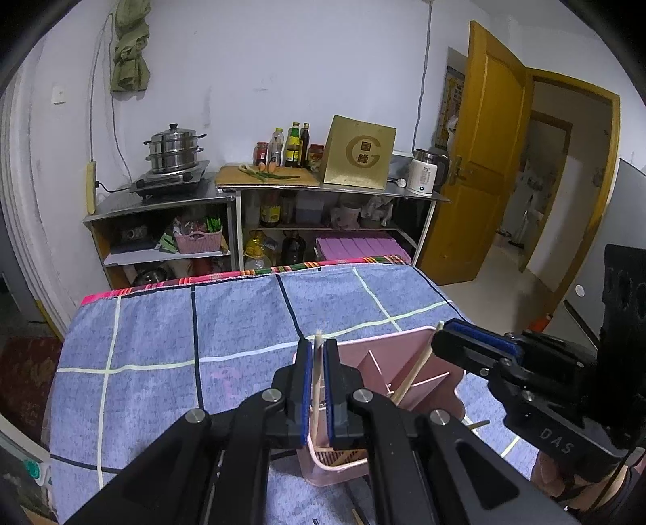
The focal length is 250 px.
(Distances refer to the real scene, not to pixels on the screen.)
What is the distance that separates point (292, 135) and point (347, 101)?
1.304ft

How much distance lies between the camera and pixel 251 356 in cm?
33.3

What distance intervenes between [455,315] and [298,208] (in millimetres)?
1116

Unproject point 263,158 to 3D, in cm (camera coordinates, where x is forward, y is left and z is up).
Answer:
(123.1, 31.6, 69.1)

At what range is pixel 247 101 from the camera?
1038mm

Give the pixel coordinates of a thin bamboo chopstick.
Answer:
(317,363)

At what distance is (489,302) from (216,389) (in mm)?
2112

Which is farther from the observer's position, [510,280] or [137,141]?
[510,280]

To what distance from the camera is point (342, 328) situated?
0.399m

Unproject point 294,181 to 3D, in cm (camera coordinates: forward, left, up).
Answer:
(98.5, 10.8, 42.7)

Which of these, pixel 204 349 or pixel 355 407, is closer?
pixel 355 407

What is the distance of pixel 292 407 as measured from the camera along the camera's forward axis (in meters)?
0.076

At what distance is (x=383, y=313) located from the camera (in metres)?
0.441

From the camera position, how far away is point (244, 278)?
44.6 centimetres

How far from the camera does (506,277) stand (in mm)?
2106

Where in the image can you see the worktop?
[161,335]

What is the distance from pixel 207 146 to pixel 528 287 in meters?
3.184

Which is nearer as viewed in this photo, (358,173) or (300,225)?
(358,173)

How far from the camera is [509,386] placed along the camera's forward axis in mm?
84
